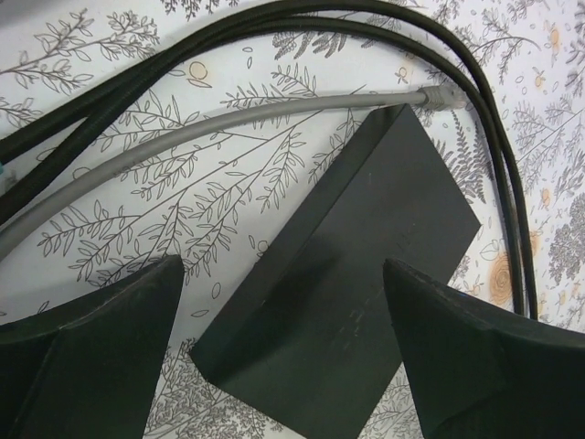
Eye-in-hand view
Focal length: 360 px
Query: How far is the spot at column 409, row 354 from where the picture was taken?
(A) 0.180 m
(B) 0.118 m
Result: (B)
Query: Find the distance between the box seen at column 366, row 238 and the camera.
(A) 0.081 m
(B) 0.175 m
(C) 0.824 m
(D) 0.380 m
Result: (B)
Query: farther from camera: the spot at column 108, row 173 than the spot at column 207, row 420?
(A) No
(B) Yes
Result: (A)
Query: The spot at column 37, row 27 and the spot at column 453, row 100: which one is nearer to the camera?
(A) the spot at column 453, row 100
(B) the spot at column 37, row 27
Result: (B)
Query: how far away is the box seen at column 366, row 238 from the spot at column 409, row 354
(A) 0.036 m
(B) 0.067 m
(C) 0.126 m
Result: (B)
